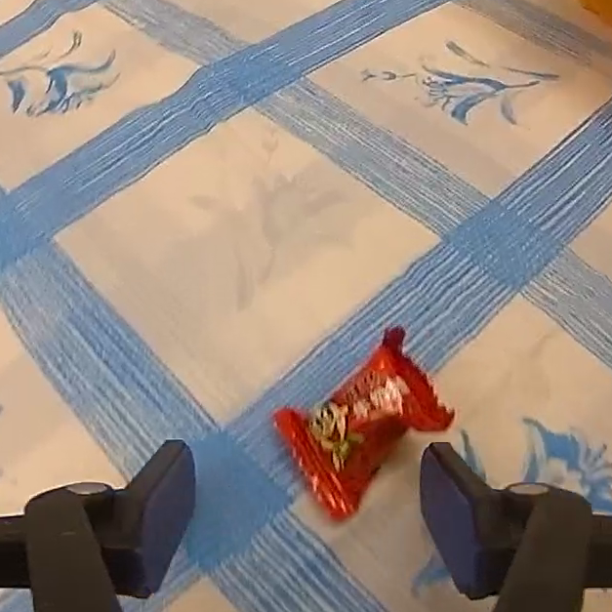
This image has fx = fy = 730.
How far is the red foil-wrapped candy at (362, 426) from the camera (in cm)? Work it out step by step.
True size ~ 3.7 cm
Opposite edges: (300, 473), (427, 379)
Size in pixels = sqrt((427 - 300)**2 + (473 - 379)**2) = 158 px
Distance from the camera = focal length * true size / size in pixels = 730 * 3.7 / 158 = 17.1 cm
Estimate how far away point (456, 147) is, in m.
0.239
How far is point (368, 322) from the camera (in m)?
0.199
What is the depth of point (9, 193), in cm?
23.8
